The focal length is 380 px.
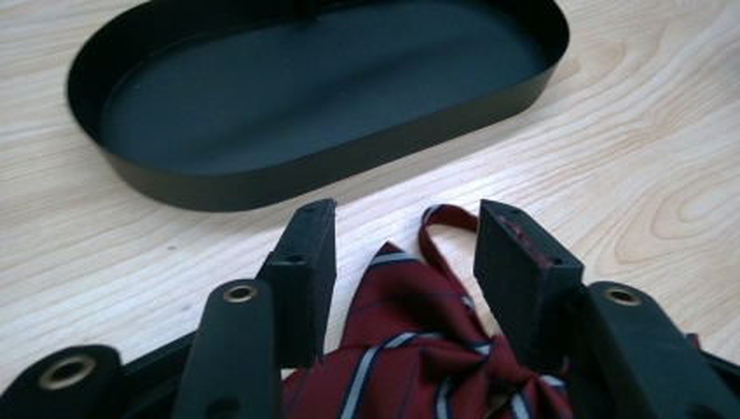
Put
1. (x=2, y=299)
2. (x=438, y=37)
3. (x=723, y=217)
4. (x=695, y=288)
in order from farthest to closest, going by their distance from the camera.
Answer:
(x=438, y=37) → (x=723, y=217) → (x=695, y=288) → (x=2, y=299)

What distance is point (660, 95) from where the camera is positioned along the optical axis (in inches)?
10.22

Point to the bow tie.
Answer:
(411, 358)

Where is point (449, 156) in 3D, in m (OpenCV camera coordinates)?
(0.045, -0.031, 0.216)

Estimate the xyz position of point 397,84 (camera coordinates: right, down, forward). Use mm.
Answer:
(17, -81, 244)

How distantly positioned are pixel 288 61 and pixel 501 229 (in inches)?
8.18

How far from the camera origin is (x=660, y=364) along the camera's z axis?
2.05 inches

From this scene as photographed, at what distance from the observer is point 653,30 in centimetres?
30.6

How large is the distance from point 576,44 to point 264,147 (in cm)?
24.7

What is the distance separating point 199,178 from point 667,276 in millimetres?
223

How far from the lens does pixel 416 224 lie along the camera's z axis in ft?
0.623

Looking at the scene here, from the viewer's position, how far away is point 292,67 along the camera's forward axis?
0.246 m

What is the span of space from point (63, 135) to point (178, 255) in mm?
106

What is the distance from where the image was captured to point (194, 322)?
157 mm

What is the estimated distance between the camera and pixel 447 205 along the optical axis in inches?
7.14

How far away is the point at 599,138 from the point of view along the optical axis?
0.231m

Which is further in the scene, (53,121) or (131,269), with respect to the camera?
(53,121)

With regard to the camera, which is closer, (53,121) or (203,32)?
(53,121)
